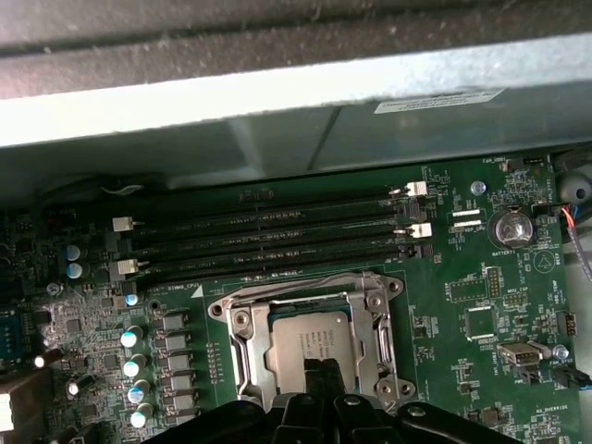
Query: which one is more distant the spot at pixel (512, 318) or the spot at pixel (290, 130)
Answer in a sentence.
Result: From the camera's viewpoint, the farther of the spot at pixel (512, 318) and the spot at pixel (290, 130) is the spot at pixel (512, 318).
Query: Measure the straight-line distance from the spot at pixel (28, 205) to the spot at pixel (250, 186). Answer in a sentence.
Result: The 3D distance between the spot at pixel (28, 205) and the spot at pixel (250, 186) comes to 111 mm.
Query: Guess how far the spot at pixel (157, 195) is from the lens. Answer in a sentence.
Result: The spot at pixel (157, 195) sits 190 mm from the camera.
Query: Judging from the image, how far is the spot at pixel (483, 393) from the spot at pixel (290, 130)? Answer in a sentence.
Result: A string stretched from the spot at pixel (483, 393) to the spot at pixel (290, 130) would measure 184 mm.
